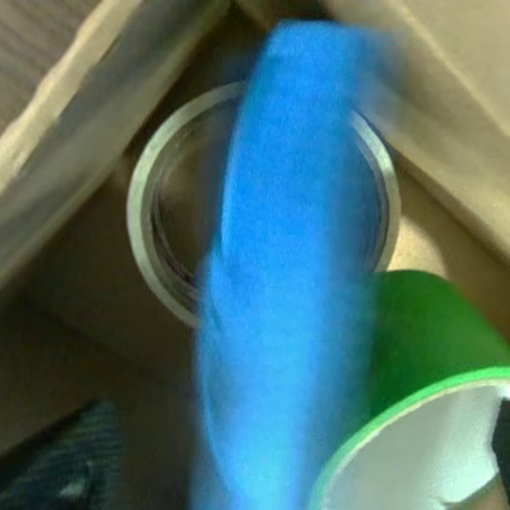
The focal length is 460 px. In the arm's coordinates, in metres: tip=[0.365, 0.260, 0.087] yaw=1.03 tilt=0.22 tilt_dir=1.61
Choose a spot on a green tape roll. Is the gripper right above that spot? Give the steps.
Green tape roll: pixel (424, 401)
Where the gripper would land: (265, 271)
Gap right in the picture ≈ 0.036 m
Gap up in the picture ≈ -0.015 m
Picture right, in the arm's axes = (cos(yaw), sin(yaw)) = (cos(1.03), sin(1.03)) = (0.515, 0.857)
Picture up, in the arm's axes = (-sin(yaw), cos(yaw)) = (-0.857, 0.515)
Move = gap right × picture right + gap up × picture up = 0.036 × (0.515, 0.857) + (-0.015) × (-0.857, 0.515) = (0.031, 0.023) m
Goal = tip + move = (0.365, 0.260) + (0.031, 0.023) = (0.396, 0.283) m
Length of the move = √(0.031² + 0.023²) = 0.039 m
Lined up (within 0.02 m)? 0.039 ≥ 0.02, so no
